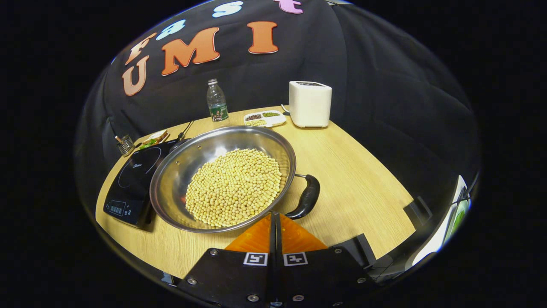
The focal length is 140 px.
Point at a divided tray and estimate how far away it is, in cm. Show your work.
Position in the image: (264, 117)
Endpoints: (244, 121), (285, 117)
Apparent size = √((285 - 244)² + (121 - 117)²) = 41 px
Real size ≈ 15.9 cm
Depth = focal length · real size / apparent size = 140 · 15.9 / 41 = 54.3 cm
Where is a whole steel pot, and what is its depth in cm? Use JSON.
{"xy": [205, 167], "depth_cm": 29.3}
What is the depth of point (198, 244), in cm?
15.0
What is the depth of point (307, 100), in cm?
37.9
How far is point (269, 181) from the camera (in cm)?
24.4
